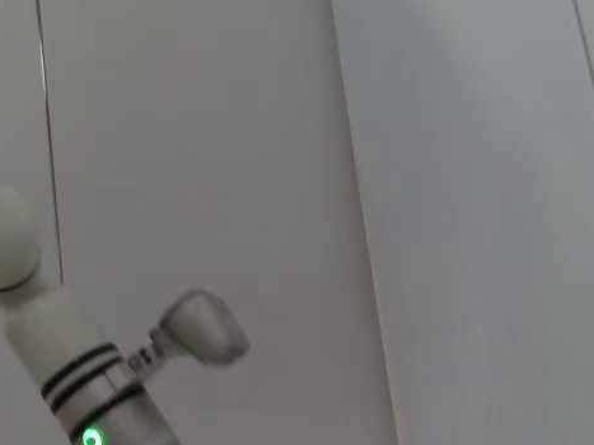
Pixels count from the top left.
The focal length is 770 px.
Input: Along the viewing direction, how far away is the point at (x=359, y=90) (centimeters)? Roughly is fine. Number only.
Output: 95
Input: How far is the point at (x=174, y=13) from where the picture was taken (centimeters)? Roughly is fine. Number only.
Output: 92
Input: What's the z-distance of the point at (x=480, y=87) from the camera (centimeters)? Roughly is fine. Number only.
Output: 77
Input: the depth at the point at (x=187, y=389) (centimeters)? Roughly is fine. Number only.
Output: 87
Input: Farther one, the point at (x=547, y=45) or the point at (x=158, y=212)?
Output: point at (x=158, y=212)
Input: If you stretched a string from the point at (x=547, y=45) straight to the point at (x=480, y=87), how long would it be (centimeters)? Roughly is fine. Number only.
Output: 9
